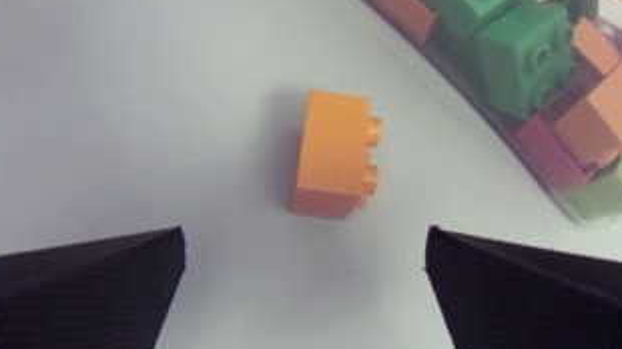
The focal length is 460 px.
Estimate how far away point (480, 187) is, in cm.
16.3
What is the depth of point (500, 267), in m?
0.073
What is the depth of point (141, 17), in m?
0.185
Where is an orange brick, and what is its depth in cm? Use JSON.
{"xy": [338, 153], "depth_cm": 13.2}
